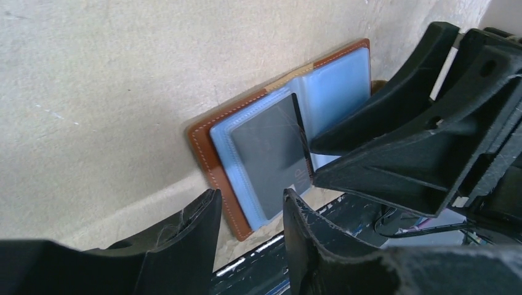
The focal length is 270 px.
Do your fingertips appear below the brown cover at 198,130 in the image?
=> Yes.
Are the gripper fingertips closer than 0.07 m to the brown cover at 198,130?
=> Yes.
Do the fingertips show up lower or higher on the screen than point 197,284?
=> Higher.
